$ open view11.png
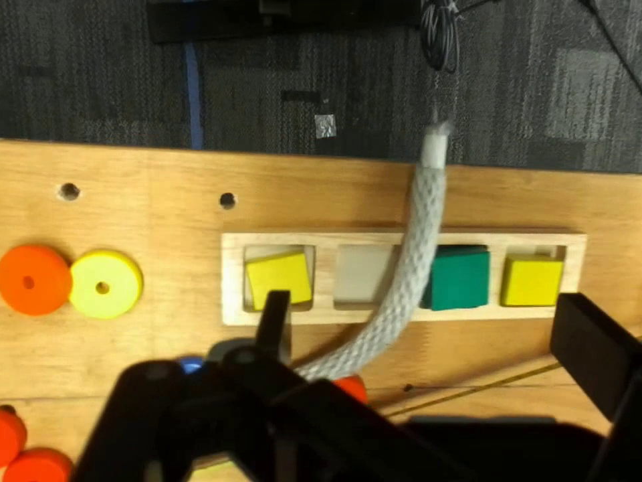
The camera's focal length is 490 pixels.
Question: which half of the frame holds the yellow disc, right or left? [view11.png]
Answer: Left

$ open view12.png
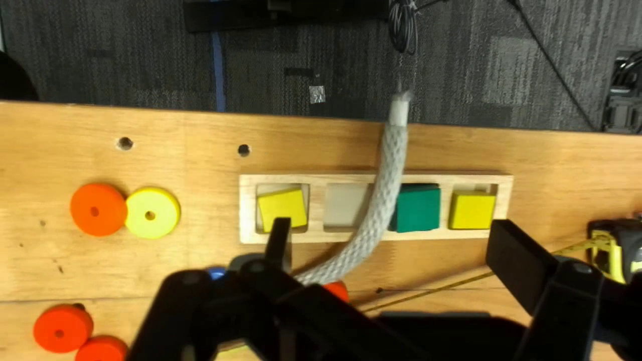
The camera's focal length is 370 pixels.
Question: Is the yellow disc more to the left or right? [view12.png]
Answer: Left

